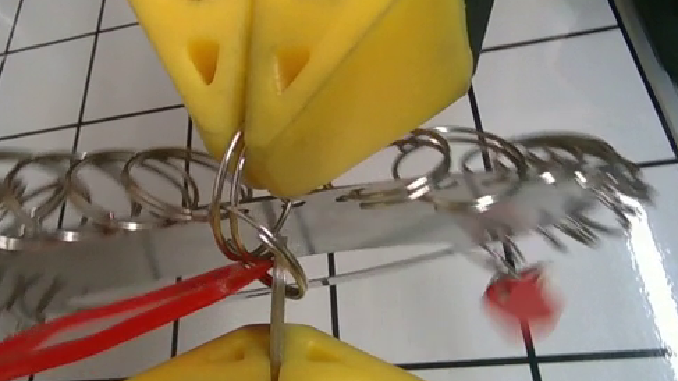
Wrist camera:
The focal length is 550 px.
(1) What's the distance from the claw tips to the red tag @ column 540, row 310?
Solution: The straight-line distance between the gripper tips and the red tag @ column 540, row 310 is 0.245 m.
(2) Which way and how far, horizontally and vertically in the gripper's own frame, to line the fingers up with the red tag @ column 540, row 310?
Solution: The alignment correction needed for the red tag @ column 540, row 310 in the gripper frame is 0.141 m to the right and 0.129 m down.
